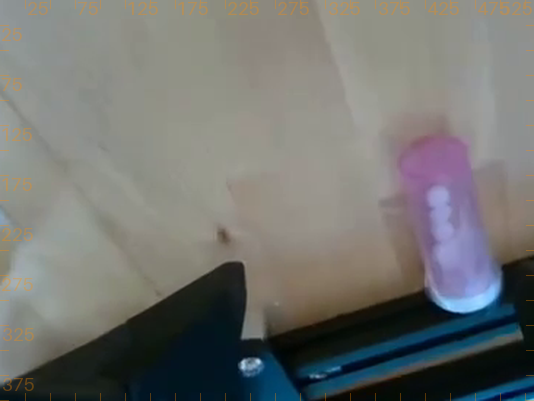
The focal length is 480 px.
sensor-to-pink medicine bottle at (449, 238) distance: 7.0 inches
